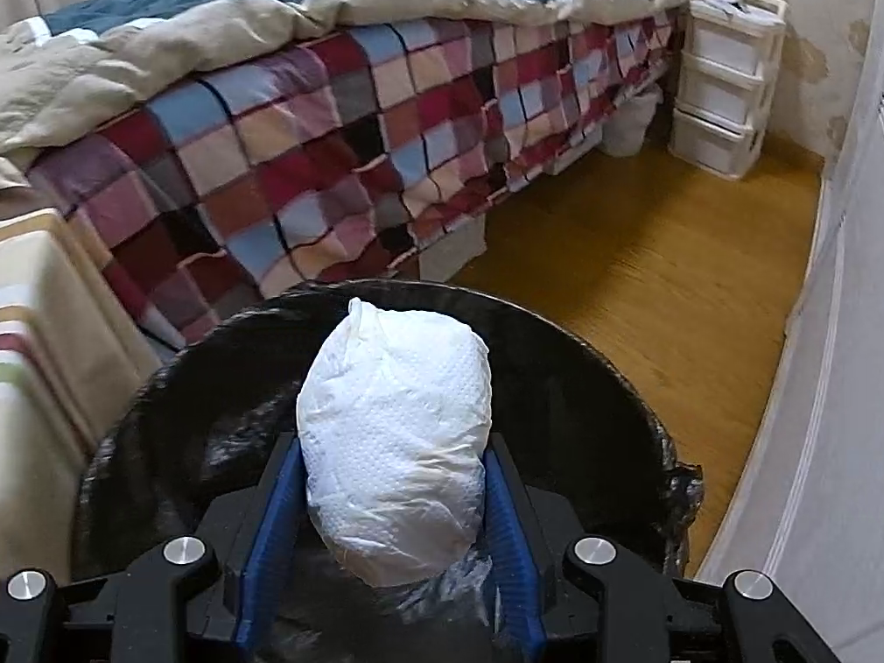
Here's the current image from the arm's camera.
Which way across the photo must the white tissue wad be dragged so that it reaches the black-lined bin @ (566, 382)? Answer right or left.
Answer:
right
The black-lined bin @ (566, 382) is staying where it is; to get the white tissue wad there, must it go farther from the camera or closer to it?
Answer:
farther
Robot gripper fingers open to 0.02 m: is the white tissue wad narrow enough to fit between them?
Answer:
no
